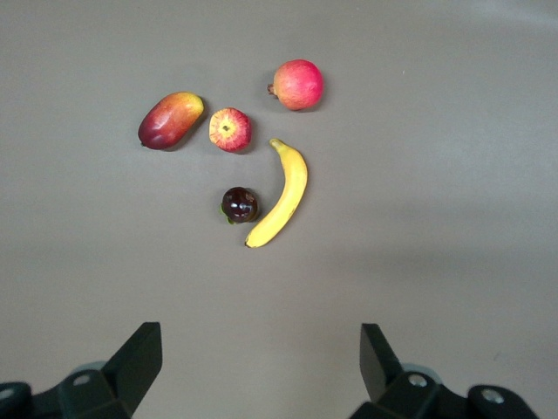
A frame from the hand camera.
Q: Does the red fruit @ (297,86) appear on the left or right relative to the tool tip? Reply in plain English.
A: To grasp the red fruit @ (297,86), the jaws have to slide right.
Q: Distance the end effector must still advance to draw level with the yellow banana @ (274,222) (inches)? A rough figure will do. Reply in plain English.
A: Depth-wise, along the approach, the yellow banana @ (274,222) lies in front of the fingers by 16 in.
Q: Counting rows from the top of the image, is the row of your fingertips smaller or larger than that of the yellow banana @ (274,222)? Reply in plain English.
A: The row number is larger for the fingertips.
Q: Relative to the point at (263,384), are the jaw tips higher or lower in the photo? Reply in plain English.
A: The jaw tips are higher in the photo.
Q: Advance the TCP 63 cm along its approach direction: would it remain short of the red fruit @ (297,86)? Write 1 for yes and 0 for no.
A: 0
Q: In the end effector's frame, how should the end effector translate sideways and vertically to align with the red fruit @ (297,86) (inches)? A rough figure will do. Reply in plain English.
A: The in-plane displacement from the gripper axis to the red fruit @ (297,86) amounts to 1 in right and 9 in up.
